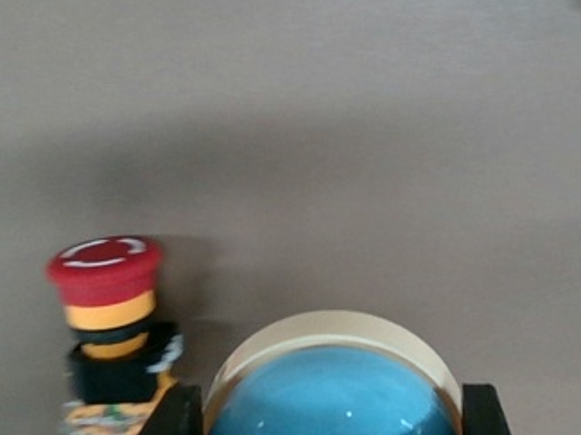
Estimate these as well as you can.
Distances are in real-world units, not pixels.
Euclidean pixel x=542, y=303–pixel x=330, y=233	0.086 metres
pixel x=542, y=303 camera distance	0.263 metres
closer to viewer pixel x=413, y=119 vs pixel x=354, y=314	pixel x=354, y=314
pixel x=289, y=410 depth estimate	0.132 metres
